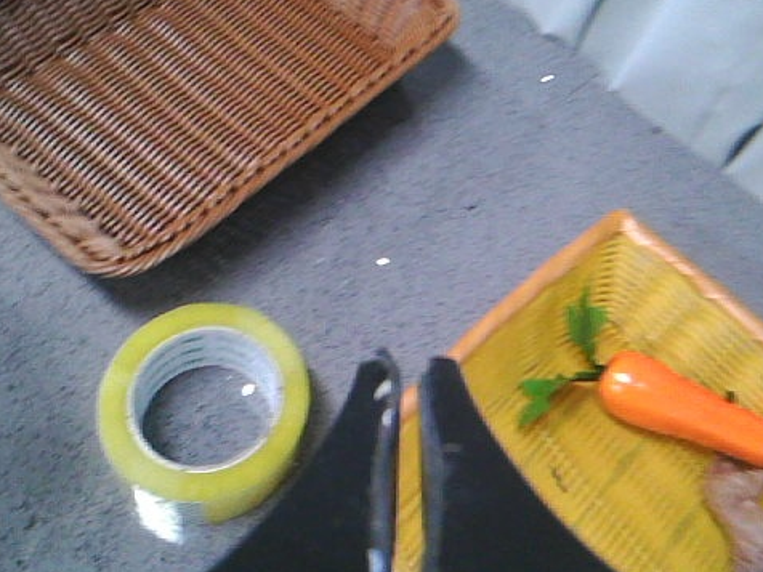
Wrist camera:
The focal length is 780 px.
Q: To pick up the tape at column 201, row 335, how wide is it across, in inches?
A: 4.4 inches
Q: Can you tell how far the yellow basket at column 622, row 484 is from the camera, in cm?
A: 47.4 centimeters
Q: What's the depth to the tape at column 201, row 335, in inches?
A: 17.9 inches
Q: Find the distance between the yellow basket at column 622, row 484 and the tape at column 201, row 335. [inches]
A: 10.5 inches
